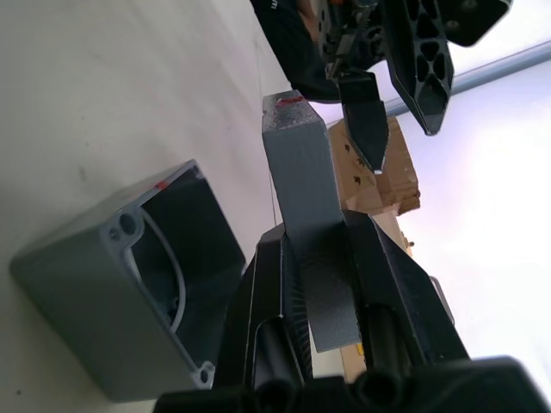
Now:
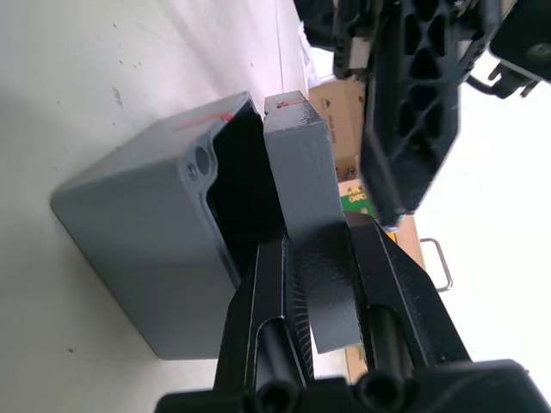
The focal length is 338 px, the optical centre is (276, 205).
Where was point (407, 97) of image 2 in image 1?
moved
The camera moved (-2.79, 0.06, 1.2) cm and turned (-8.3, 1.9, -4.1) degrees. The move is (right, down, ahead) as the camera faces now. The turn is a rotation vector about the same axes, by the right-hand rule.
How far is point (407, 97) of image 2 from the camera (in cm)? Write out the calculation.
Same point in image 1: it moved, so can't triangulate
Estimated depth ≈ 10.2 cm
